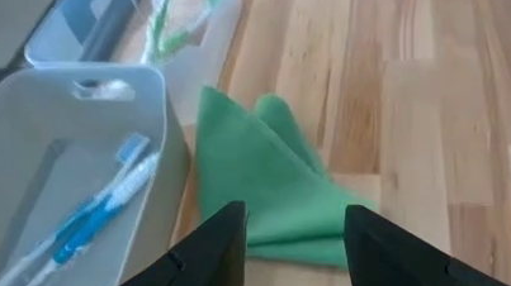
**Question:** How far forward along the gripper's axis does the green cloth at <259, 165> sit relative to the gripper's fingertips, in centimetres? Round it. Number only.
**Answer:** 19

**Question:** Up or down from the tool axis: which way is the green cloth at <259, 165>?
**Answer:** down

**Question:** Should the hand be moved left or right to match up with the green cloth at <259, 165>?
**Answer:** left

